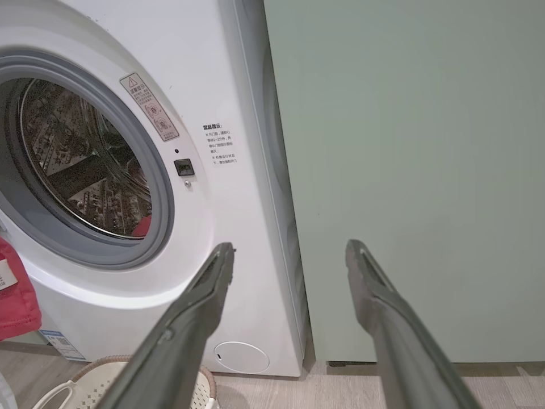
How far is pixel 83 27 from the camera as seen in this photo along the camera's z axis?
294 mm

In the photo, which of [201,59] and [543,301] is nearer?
[201,59]

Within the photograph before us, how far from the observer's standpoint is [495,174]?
296mm

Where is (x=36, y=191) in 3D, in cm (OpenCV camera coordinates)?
(-42.8, -2.3, 51.1)

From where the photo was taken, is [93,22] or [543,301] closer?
[93,22]

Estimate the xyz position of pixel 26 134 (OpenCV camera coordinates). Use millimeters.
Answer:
(-420, -120, 478)

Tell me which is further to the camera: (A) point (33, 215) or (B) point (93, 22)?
(A) point (33, 215)

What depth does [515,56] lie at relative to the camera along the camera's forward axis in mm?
241

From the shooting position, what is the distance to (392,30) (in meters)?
0.248

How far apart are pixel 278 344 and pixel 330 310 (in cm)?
13.3

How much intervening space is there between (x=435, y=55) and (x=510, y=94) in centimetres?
8.8

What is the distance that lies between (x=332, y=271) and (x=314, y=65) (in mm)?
273

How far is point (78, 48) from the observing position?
31.2 cm

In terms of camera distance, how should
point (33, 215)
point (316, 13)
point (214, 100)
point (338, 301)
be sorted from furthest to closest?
point (33, 215) > point (338, 301) > point (214, 100) > point (316, 13)

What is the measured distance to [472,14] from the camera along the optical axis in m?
0.231

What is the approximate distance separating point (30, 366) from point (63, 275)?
1.495ft

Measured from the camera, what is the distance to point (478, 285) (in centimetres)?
37.4

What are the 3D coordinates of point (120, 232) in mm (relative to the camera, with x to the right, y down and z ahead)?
(-300, 56, 559)

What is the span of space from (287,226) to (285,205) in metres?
0.033

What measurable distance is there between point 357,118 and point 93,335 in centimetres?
67.4

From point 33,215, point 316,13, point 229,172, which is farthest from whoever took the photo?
point 33,215

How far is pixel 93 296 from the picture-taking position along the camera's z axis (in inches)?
21.17

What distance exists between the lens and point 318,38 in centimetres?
26.1
